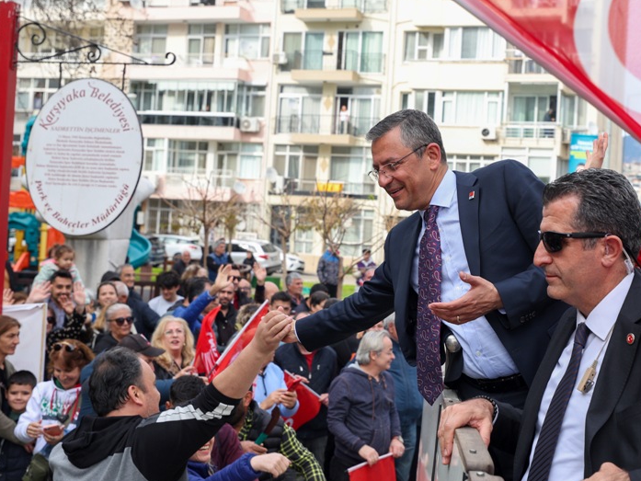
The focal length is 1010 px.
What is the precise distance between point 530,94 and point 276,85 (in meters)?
13.4

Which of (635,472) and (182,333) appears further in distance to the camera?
(182,333)

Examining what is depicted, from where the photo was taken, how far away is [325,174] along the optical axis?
167 feet

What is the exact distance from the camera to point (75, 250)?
15423 mm

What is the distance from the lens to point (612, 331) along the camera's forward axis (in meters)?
2.77

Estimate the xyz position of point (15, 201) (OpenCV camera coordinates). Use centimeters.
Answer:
(-706, -90, 2357)

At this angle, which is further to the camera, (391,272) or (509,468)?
(391,272)

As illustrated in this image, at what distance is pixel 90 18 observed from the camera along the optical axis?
39.6 metres

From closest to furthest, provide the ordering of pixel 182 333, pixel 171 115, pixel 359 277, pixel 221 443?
pixel 221 443 → pixel 182 333 → pixel 359 277 → pixel 171 115

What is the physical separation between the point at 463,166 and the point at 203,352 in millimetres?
40508

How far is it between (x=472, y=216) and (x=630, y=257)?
1.25m

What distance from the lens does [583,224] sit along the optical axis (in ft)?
9.43

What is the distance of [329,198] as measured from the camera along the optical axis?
135 ft

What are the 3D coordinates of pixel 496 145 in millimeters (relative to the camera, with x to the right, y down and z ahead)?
(8184, -4414, 46576)

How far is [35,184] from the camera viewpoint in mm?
10053

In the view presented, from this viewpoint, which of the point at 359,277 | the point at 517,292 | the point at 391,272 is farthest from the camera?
the point at 359,277

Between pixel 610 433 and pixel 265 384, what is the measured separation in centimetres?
556

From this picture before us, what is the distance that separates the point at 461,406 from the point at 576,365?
480 mm

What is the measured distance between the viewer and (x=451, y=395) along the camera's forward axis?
3832 millimetres

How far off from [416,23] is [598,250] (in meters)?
46.3

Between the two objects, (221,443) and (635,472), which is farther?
(221,443)

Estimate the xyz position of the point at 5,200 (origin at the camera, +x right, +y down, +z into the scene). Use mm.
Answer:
(-2670, -343, 8626)

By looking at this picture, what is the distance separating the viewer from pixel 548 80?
45723mm
